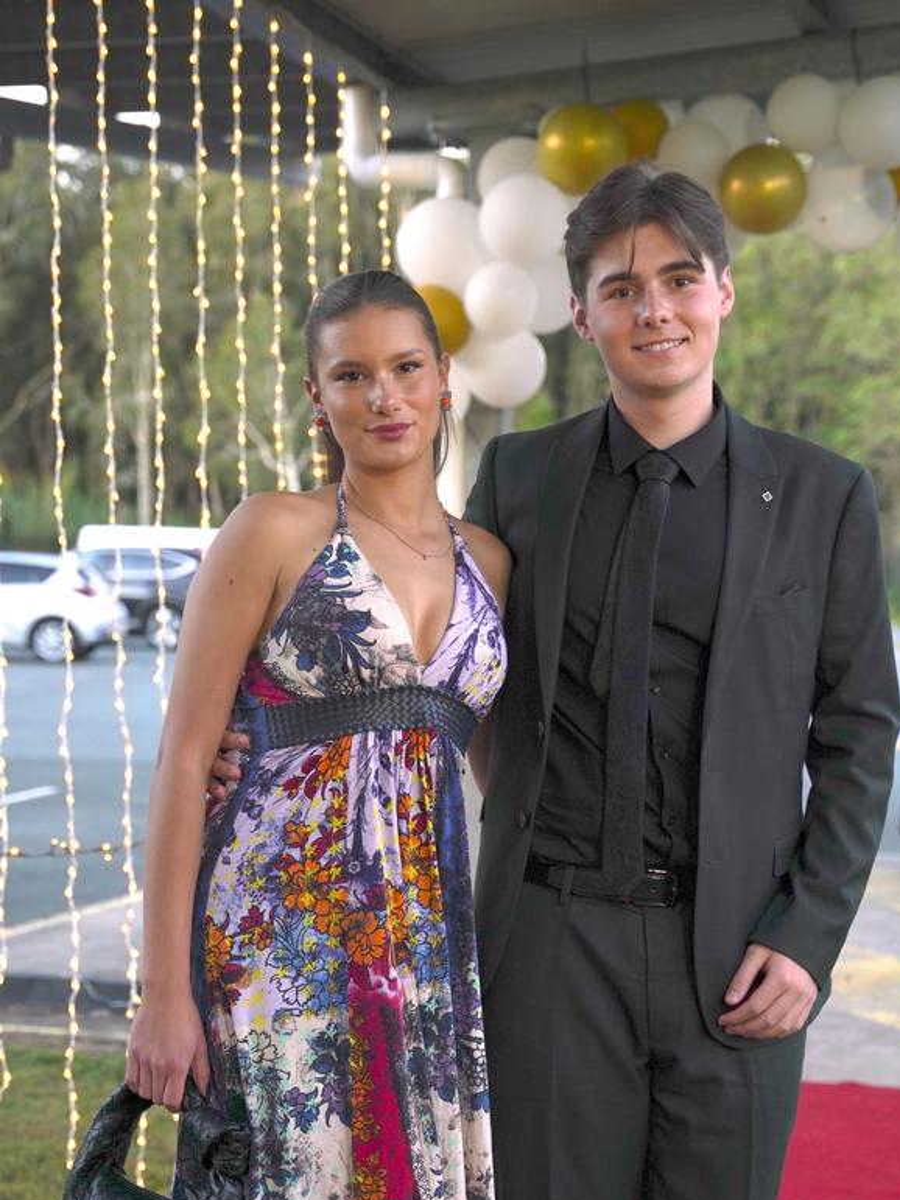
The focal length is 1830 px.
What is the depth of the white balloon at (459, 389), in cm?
571.1
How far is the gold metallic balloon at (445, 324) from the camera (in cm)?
555.9
